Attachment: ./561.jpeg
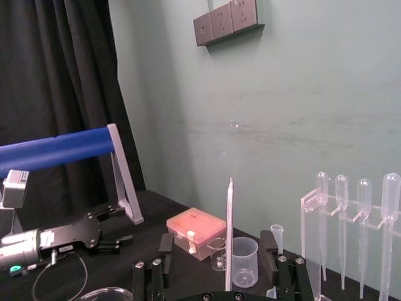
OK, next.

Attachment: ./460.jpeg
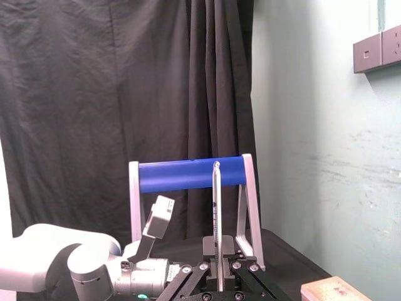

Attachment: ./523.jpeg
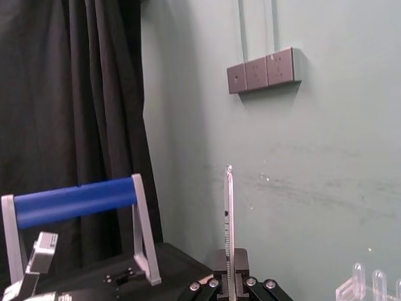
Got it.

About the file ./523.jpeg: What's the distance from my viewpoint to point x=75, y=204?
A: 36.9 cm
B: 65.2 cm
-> B
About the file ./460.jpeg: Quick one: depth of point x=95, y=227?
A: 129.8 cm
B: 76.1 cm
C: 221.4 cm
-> A
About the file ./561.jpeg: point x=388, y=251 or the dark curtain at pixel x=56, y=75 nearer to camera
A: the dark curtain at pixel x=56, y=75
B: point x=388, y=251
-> B
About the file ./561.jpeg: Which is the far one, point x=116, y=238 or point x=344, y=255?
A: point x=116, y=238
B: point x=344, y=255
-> A
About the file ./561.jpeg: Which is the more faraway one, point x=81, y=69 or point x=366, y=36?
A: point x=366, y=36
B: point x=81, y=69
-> B
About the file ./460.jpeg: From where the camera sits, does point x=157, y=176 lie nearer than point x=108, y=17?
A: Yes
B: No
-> A
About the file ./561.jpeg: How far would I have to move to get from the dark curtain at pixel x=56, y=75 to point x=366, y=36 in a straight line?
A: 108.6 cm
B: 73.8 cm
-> A
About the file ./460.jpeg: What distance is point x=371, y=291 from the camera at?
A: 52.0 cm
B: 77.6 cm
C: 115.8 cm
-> B
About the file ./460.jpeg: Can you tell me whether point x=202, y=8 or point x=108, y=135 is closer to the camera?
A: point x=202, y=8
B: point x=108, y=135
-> A
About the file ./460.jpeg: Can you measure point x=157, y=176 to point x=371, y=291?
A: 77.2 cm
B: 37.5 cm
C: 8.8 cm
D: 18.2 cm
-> A
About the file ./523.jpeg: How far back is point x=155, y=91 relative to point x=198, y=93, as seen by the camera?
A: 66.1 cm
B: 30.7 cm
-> B
